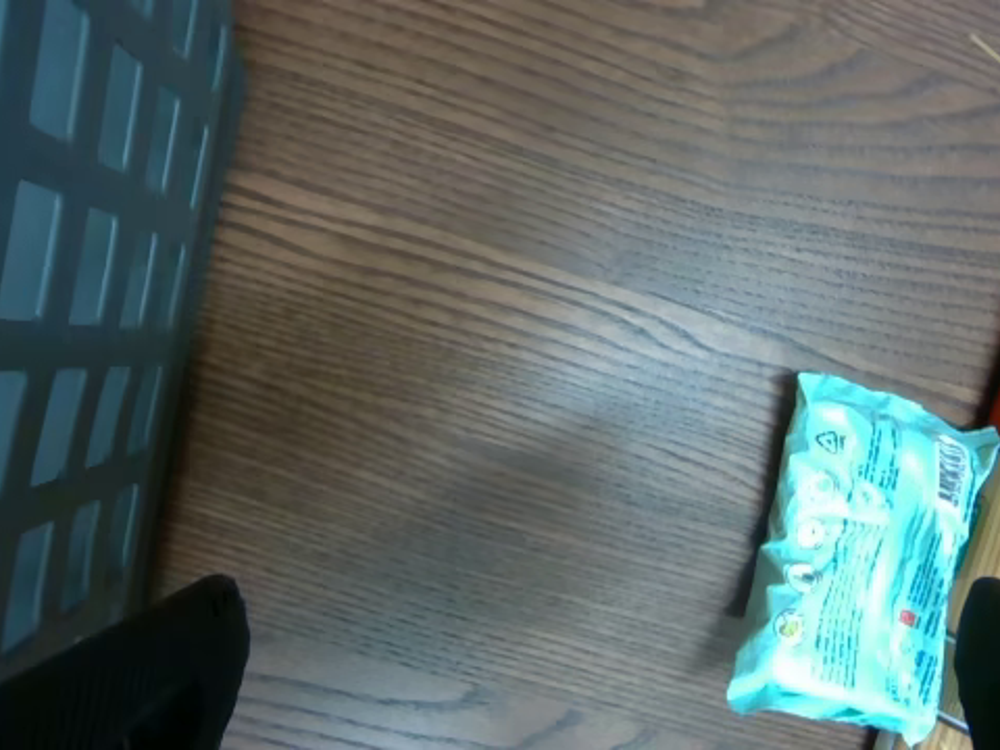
1. From the camera, how far is the green packet @ (x=884, y=471)?
[A] 0.250 m [B] 0.170 m
[A] 0.250 m
2. Which direction and how far sideways to align the fingertips with the green packet @ (x=884, y=471)?
[A] left by 0.109 m [B] right by 0.109 m
[B] right by 0.109 m
